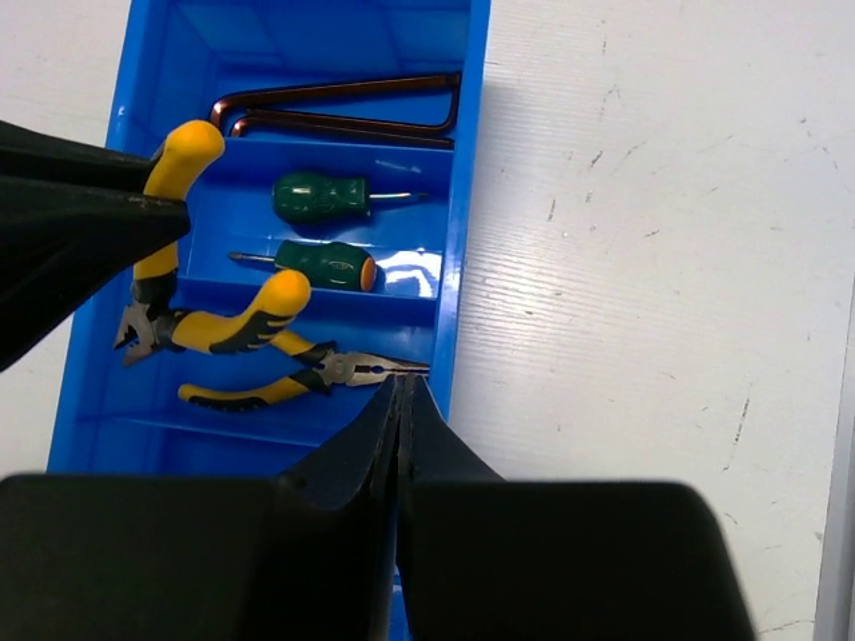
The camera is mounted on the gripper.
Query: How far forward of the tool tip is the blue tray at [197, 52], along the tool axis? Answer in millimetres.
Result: 266 mm
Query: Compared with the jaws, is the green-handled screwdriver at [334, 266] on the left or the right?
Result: Left
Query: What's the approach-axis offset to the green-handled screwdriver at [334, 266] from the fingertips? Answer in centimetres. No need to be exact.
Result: 14 cm
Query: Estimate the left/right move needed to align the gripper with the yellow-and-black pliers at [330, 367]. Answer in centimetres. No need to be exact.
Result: Left 5 cm
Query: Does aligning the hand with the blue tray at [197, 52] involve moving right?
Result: No
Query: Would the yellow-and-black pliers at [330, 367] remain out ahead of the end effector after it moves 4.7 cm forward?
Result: Yes
